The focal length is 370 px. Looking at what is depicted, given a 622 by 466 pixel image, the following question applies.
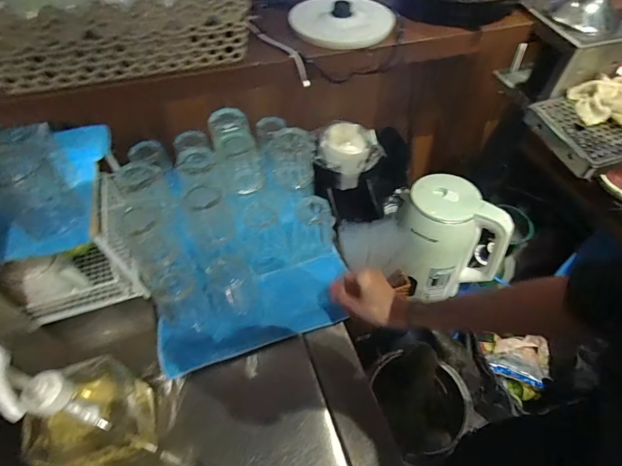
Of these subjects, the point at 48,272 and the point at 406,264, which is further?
the point at 406,264

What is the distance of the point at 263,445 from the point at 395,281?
0.39m

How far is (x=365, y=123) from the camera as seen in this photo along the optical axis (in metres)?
0.95

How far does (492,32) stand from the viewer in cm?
63.4

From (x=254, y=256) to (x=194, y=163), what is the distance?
0.637ft

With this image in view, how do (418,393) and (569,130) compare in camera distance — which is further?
(418,393)

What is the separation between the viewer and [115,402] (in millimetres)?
512

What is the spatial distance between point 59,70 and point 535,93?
0.75 metres

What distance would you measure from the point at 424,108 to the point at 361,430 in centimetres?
71.6

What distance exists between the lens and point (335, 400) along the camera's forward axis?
56.7 centimetres

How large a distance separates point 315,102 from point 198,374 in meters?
0.64

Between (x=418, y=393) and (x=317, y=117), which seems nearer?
(x=418, y=393)

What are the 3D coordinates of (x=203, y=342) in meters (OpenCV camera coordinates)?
(-0.175, 0.181, 0.609)

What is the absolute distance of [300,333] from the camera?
63.2 cm

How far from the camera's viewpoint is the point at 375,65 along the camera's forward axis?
61.2cm

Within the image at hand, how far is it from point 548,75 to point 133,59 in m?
0.65

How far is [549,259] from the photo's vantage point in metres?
1.28

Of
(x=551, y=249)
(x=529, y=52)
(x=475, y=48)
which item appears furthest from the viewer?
(x=551, y=249)

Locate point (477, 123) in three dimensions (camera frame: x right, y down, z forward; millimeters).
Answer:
(405, -262, 904)

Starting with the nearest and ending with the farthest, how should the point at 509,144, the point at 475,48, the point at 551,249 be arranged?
the point at 475,48 < the point at 509,144 < the point at 551,249

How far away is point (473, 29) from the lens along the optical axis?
24.75 inches

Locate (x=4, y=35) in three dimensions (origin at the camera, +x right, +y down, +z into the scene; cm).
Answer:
(-33.5, -21.5, 43.8)

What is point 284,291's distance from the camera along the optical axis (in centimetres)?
68.2
